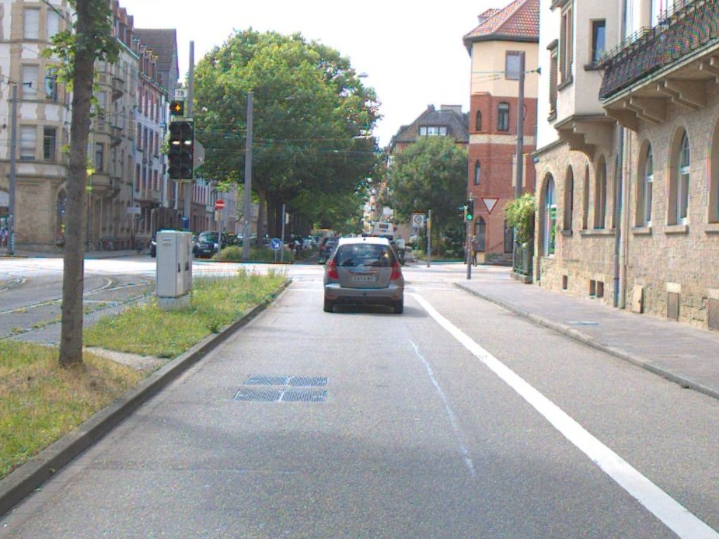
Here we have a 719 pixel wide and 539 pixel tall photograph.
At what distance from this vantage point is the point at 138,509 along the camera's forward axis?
23.6 feet

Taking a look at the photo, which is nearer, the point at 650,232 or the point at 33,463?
the point at 33,463

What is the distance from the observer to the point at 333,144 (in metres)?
79.3

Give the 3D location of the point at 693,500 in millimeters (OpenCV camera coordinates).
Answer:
(2072, 1364, 7817)

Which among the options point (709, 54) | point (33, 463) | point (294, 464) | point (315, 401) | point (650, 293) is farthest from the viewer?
point (650, 293)

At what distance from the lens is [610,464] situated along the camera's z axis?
354 inches

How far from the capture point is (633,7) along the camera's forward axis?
29.6 metres

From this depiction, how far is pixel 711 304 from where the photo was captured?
2280 centimetres

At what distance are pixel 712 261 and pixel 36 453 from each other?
17.0 metres

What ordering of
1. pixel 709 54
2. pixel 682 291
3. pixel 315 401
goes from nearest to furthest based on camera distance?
pixel 315 401, pixel 709 54, pixel 682 291

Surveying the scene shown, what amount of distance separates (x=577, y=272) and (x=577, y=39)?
7368 millimetres

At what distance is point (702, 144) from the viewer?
2367cm

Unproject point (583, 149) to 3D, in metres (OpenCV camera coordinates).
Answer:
(6.15, -3.14, 34.31)

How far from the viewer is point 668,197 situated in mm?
26077

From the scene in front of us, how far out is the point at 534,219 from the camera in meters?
47.0

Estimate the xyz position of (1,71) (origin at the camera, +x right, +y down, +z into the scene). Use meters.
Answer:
(-22.35, -11.78, 78.18)

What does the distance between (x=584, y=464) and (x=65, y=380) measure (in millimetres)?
5074

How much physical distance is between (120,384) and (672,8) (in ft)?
57.9

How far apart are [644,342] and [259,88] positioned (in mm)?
58674

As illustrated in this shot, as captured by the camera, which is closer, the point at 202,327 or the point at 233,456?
the point at 233,456

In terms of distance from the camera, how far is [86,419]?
9.85m

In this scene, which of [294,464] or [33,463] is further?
[294,464]

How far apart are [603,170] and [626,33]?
5.02 meters
